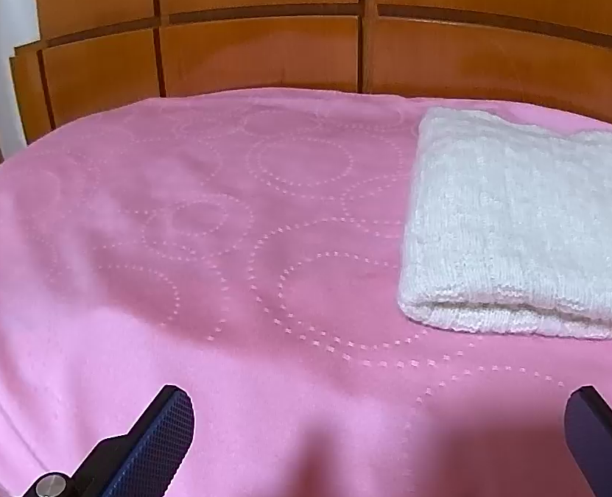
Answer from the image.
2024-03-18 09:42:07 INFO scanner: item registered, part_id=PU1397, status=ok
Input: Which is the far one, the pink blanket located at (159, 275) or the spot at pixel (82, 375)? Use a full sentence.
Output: Of the pink blanket located at (159, 275) and the spot at pixel (82, 375), the more remote from the camera is the pink blanket located at (159, 275).
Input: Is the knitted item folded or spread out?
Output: It is folded.
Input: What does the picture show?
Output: A folded white knitted item lies on a pink sheet with dotted circles, in front of a wooden panel, with two dark gripper fingers at the bottom edge.
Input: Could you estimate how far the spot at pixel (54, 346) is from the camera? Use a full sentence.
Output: Relative to the camera, the spot at pixel (54, 346) sits at a depth of 0.263 meters.
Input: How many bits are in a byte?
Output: Eight bits
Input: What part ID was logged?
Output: PU1397
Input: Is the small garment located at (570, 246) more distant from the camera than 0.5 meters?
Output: no
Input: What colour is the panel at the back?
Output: Orange-brown
